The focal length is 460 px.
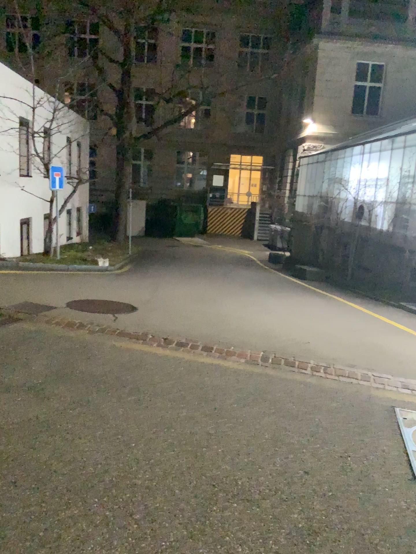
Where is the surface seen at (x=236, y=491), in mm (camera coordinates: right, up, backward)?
(167, -1274, -2662)

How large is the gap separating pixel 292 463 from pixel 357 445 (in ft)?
1.95

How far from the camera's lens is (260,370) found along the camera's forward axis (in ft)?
15.1

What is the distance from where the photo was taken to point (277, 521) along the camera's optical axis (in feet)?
8.02

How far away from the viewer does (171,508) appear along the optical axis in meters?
2.46

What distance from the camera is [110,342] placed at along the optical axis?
4910 millimetres

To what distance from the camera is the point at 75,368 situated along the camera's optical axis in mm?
4148

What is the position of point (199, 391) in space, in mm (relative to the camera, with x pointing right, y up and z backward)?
(-67, -1040, -3967)

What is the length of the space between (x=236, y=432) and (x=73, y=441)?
113 cm

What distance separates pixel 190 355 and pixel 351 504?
7.94 feet

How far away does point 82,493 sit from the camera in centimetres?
250

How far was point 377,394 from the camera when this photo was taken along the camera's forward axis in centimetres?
427

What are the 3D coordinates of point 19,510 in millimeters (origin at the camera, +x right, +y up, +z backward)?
(-947, -1211, -2326)

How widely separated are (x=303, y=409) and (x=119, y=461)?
167 centimetres

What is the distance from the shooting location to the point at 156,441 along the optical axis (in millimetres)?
3100

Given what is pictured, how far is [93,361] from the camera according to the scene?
14.3 ft
